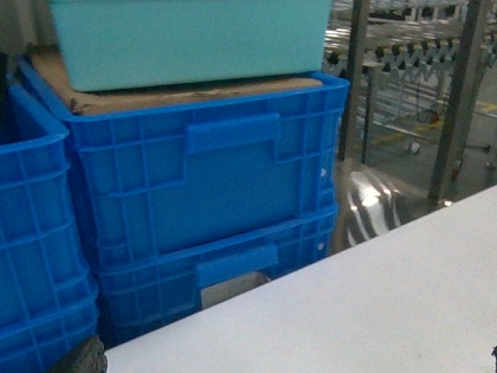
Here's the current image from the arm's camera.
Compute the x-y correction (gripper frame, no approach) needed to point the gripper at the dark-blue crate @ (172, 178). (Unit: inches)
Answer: 3.9 in left, 4.5 in down
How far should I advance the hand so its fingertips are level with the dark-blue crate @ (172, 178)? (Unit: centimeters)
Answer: approx. 37.2 cm
